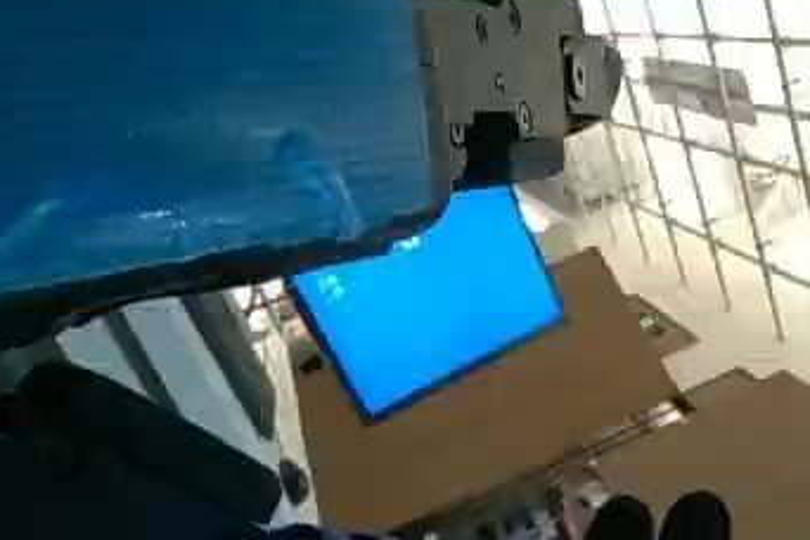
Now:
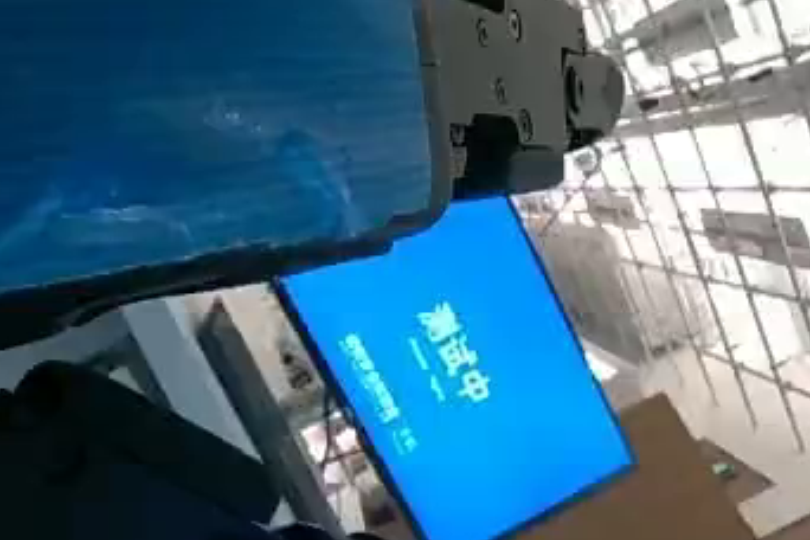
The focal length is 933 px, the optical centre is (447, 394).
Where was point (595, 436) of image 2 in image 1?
[526, 289]
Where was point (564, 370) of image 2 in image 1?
[500, 226]
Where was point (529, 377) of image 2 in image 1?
[462, 227]
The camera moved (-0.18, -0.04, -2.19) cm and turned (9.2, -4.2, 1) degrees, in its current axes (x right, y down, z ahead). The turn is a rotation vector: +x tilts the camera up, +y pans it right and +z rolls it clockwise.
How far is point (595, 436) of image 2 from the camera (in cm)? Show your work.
Same point in image 1: (526, 289)
Lens distortion: small
Without the rotation = (526, 289) rotated by (-9.2, 4.2, -1) degrees = (594, 437)
Parallax in x = 594 - 595 = -1 px, too small to triangulate
Depth ≈ 141.0 cm
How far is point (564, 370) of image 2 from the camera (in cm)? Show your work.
Same point in image 1: (500, 226)
Lens distortion: small
Without the rotation = (500, 226) rotated by (-9.2, 4.2, -1) degrees = (566, 376)
Parallax in y = 376 - 370 = 6 px, too small to triangulate
Depth ≈ 139.9 cm
